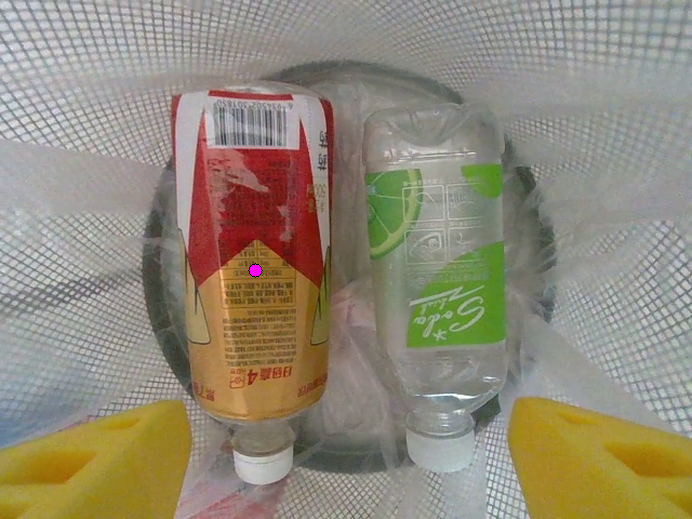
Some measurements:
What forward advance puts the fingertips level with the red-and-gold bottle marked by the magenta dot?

8.4 centimeters.

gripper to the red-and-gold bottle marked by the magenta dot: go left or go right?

Left.

